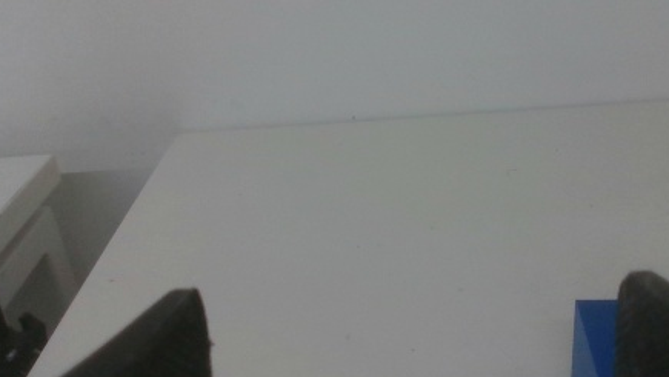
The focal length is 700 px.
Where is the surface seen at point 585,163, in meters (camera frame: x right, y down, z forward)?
(0.193, -0.019, 0.524)

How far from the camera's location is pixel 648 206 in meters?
0.463

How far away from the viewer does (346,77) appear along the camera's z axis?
61.7 centimetres

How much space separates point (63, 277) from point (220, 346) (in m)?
0.337

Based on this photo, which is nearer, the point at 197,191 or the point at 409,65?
the point at 197,191

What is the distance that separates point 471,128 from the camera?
60.0 centimetres

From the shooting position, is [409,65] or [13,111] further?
[13,111]

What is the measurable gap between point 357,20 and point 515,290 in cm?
28.8

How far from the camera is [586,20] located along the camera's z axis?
57.4 centimetres

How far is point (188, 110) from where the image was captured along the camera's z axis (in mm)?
645

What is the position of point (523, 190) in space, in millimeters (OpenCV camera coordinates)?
(138, 1, 501)

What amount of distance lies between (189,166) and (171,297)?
1.619 ft

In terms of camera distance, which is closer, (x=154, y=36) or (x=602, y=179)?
(x=602, y=179)

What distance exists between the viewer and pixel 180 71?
0.627 meters

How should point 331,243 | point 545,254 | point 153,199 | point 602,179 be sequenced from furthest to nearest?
point 153,199
point 602,179
point 331,243
point 545,254

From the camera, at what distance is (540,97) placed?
0.610 m

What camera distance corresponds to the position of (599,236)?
442mm

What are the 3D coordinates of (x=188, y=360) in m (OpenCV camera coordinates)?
(-0.022, 0.026, 0.111)

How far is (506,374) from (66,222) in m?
0.507

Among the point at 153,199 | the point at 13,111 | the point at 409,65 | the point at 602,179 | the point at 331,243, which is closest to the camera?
the point at 331,243

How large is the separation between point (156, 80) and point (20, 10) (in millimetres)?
123

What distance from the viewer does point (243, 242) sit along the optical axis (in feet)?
1.586

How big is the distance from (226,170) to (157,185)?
0.055 metres
